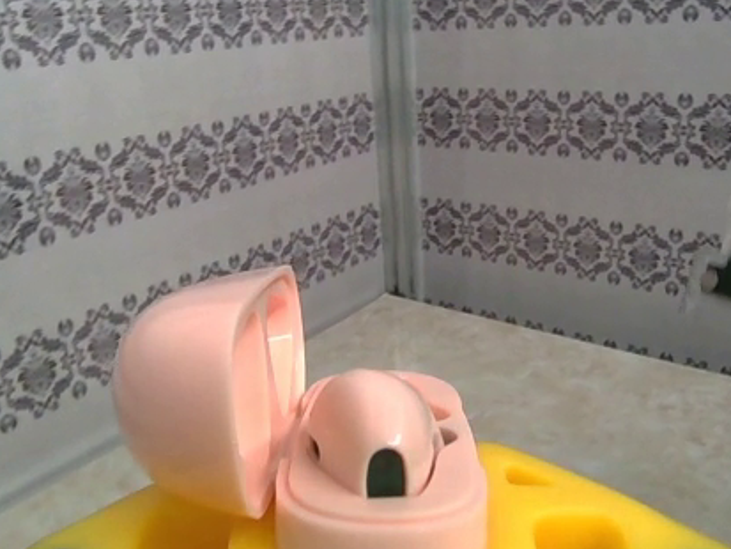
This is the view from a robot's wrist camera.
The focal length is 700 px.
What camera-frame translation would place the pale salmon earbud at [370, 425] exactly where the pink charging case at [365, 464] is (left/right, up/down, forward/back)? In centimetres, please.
0.0 centimeters left, 0.3 centimeters down, 0.1 centimeters back
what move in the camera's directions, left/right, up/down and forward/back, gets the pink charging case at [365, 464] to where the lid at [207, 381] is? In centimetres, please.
1.4 centimeters left, 0.7 centimeters up, 0.0 centimeters back
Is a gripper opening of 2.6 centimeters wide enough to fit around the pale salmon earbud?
yes
